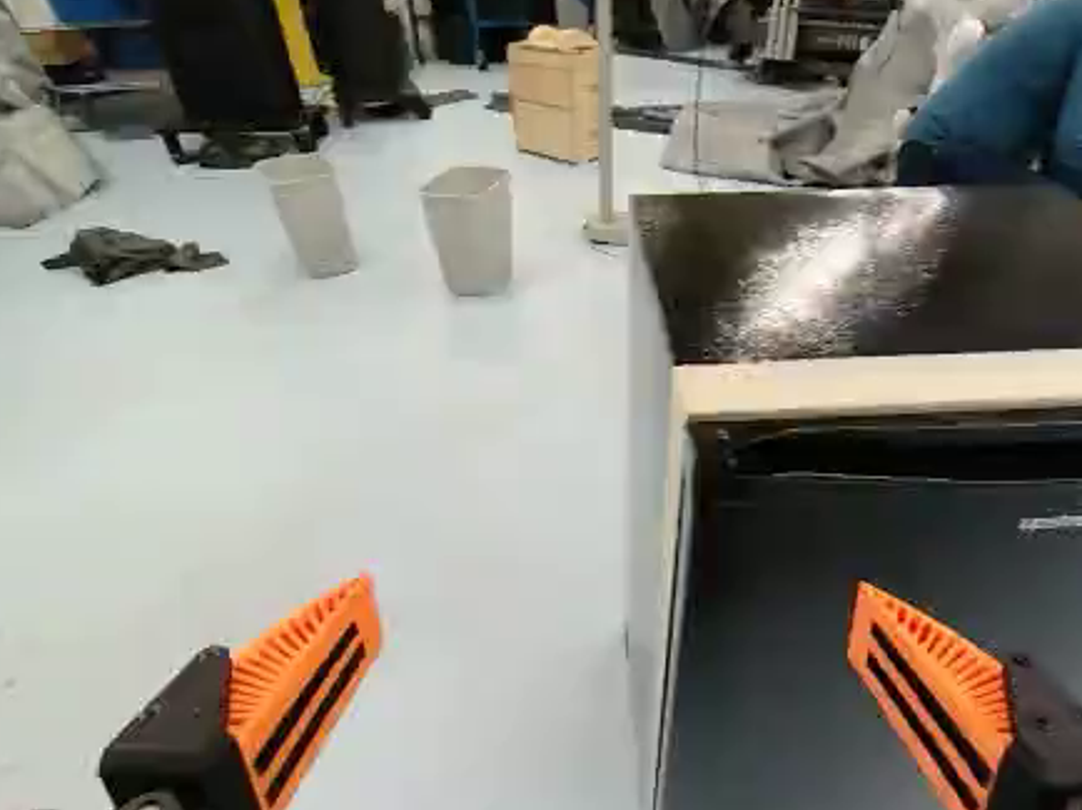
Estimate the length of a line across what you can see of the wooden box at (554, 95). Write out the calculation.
Real span ~ 54.3 cm
Edge pixels: (554, 48), (554, 155)
Span in pixels = 155 - 48 = 107 px
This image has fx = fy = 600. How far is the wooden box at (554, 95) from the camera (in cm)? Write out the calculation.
Distance from the camera = focal length * real span / span in pixels = 600 * 54.3 / 107 = 304.5 cm
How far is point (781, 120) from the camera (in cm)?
368.6
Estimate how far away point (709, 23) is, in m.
6.513
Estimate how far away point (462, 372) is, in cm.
178.1
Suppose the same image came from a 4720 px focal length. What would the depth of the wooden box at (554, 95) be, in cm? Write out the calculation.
Distance from the camera = focal length * real span / span in pixels = 4720 * 54.3 / 107 = 2395.3 cm
